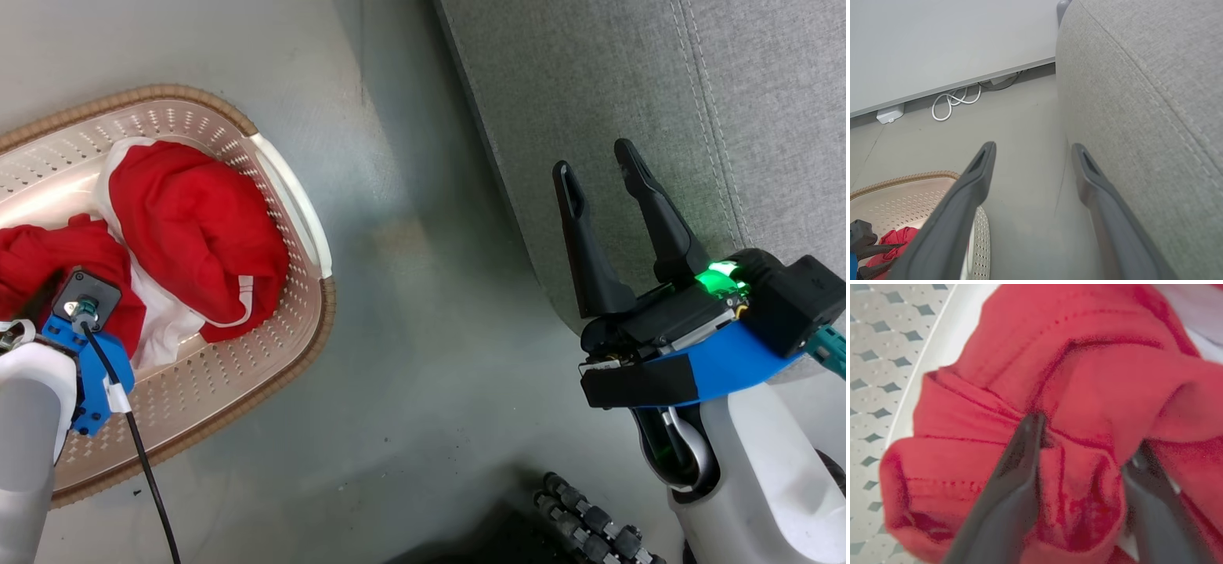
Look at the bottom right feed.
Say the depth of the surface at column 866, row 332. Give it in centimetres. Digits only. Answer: 14.3
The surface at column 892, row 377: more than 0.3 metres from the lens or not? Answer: nope
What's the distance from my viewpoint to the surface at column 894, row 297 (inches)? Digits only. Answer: 5.7
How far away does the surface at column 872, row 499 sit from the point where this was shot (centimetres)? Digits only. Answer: 17.8
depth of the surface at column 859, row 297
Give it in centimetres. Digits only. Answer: 13.2
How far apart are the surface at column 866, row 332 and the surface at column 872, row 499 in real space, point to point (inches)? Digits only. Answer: 3.1
